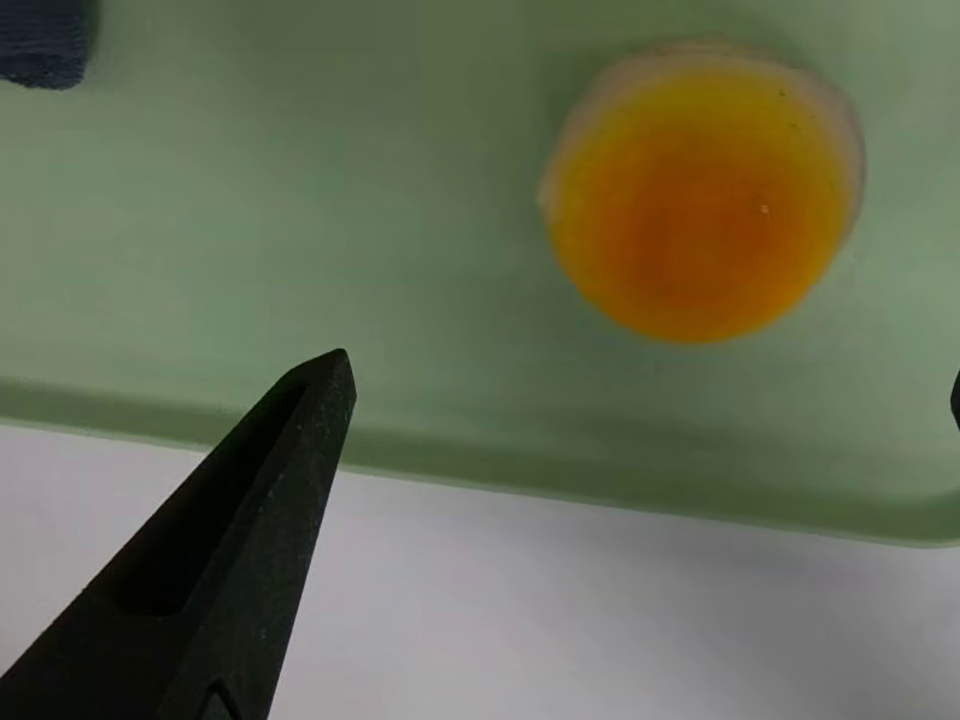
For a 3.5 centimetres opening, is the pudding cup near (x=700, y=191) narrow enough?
No.

